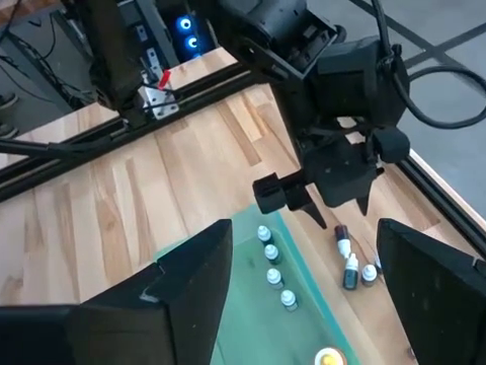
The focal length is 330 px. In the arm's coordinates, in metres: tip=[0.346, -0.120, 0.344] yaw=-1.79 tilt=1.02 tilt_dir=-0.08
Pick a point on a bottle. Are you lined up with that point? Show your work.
Bottle: pixel (274, 278)
Spot straight below the gripper: below the picture
Error right in the picture: about -0.088 m
Error up in the picture: about 0.104 m
Picture right, in the arm's axes = (cos(yaw), sin(yaw)) = (cos(-1.79), sin(-1.79)) = (-0.217, -0.976)
Picture up, in the arm's axes = (-sin(yaw), cos(yaw)) = (0.976, -0.217)
Move = error right * picture right + error up * picture up = -0.088 * (-0.217, -0.976) + 0.104 * (0.976, -0.217) = (0.121, 0.063) m
New position = tip + move = (0.346, -0.120) + (0.121, 0.063) = (0.467, -0.057) m
Length of the move = sqrt(0.121^2 + 0.063^2) = 0.136 m
Lined up (within 0.02 m)? 0.136 >= 0.02, so no
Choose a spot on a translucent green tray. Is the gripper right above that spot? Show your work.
Translucent green tray: pixel (272, 336)
Spot straight below the gripper: below the picture
Error right in the picture: about -0.099 m
Error up in the picture: about 0.044 m
Picture right, in the arm's axes = (cos(yaw), sin(yaw)) = (cos(-1.79), sin(-1.79)) = (-0.217, -0.976)
Picture up, in the arm's axes = (-sin(yaw), cos(yaw)) = (0.976, -0.217)
Move = error right * picture right + error up * picture up = -0.099 * (-0.217, -0.976) + 0.044 * (0.976, -0.217) = (0.064, 0.087) m
New position = tip + move = (0.346, -0.120) + (0.064, 0.087) = (0.410, -0.033) m
Length of the move = sqrt(0.064^2 + 0.087^2) = 0.108 m
Lined up (within 0.02 m)? 0.108 >= 0.02, so no
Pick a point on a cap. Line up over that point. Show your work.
Cap: pixel (269, 248)
Spot straight below the gripper: below the picture
Error right in the picture: about -0.095 m
Error up in the picture: about 0.146 m
Picture right, in the arm's axes = (cos(yaw), sin(yaw)) = (cos(-1.79), sin(-1.79)) = (-0.217, -0.976)
Picture up, in the arm's axes = (-sin(yaw), cos(yaw)) = (0.976, -0.217)
Move = error right * picture right + error up * picture up = -0.095 * (-0.217, -0.976) + 0.146 * (0.976, -0.217) = (0.163, 0.061) m
New position = tip + move = (0.346, -0.120) + (0.163, 0.061) = (0.509, -0.059) m
Length of the move = sqrt(0.163^2 + 0.061^2) = 0.174 m
Lined up before the move (within 0.02 m)? 0.174 >= 0.02, so no
